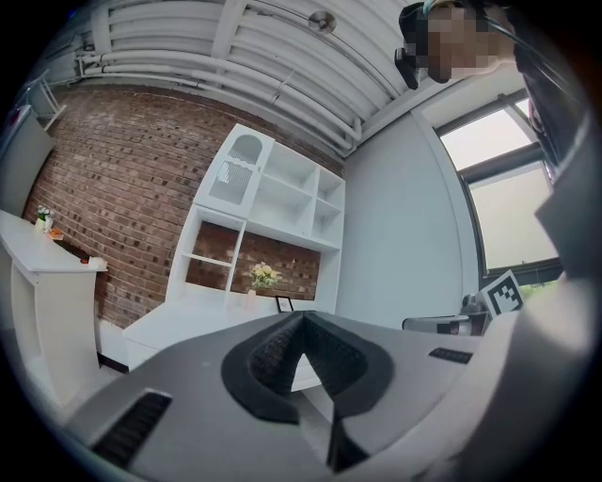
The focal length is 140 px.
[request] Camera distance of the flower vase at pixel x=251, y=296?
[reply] The depth is 0.785 metres.
